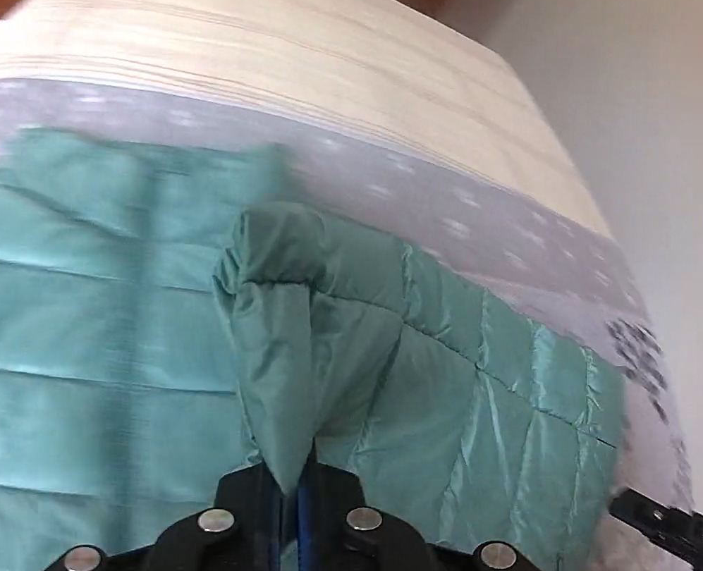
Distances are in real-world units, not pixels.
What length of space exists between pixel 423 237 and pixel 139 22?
415mm

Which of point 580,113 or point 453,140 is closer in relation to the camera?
point 453,140

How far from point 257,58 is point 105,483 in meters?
0.465

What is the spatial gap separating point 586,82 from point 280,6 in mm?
1357

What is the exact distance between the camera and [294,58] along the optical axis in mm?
490

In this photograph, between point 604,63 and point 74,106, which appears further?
point 604,63

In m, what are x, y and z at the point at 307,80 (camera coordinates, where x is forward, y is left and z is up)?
(0.470, 0.044, 0.243)

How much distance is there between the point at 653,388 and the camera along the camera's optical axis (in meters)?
0.503

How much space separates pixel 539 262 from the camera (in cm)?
48.2

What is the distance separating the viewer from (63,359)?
19.0 cm

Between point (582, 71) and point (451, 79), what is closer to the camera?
point (451, 79)

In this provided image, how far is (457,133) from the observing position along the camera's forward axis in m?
0.575

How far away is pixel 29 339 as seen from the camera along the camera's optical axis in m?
0.185

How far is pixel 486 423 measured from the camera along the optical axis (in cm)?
26.6

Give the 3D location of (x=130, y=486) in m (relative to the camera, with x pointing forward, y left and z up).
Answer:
(0.173, 0.104, -0.096)

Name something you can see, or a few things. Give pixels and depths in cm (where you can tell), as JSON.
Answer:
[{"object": "teal quilted puffer jacket", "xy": [5, 352], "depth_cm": 17.4}, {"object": "cream striped band", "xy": [287, 34]}]

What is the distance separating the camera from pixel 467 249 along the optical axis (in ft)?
1.372

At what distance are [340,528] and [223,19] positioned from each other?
59.8 cm
